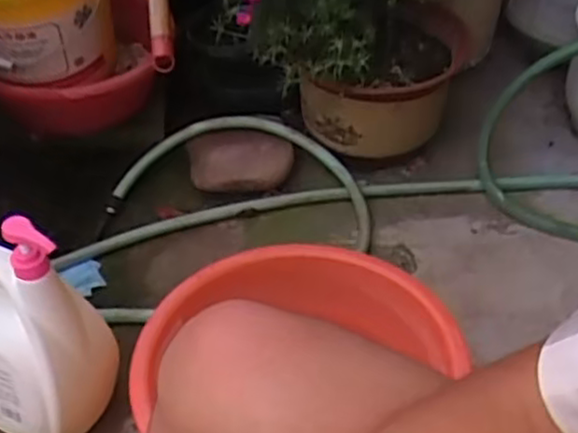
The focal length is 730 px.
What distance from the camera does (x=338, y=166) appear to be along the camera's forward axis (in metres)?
1.143

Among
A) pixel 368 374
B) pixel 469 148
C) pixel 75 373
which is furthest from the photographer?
pixel 469 148

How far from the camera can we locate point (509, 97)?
110.8 cm

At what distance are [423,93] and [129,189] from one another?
0.486 m

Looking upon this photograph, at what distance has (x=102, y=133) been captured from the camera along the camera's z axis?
1220mm

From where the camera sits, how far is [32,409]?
0.779 metres

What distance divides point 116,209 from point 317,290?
16.55 inches

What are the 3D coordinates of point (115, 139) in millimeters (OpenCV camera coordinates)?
(-295, -131, 1226)

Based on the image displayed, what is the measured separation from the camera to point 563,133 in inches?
48.86

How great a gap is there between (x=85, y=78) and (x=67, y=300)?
50.9 centimetres

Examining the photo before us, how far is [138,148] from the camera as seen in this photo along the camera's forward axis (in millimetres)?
1238

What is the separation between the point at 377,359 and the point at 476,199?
77.6cm

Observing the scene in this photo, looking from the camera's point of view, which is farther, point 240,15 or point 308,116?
point 308,116

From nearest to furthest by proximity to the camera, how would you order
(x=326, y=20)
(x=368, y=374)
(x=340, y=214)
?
1. (x=368, y=374)
2. (x=326, y=20)
3. (x=340, y=214)

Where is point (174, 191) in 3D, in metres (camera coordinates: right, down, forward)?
(-0.190, -0.041, 1.196)

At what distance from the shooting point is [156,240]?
109.0 cm

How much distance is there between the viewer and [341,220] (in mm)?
1109

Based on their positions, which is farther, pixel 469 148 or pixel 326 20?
pixel 469 148

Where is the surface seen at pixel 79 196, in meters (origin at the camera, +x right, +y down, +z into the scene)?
(-0.335, -0.032, 1.146)

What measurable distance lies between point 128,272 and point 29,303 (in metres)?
0.337

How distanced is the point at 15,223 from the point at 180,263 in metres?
0.427

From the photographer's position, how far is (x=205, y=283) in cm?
85.9

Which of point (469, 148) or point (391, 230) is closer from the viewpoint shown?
point (391, 230)
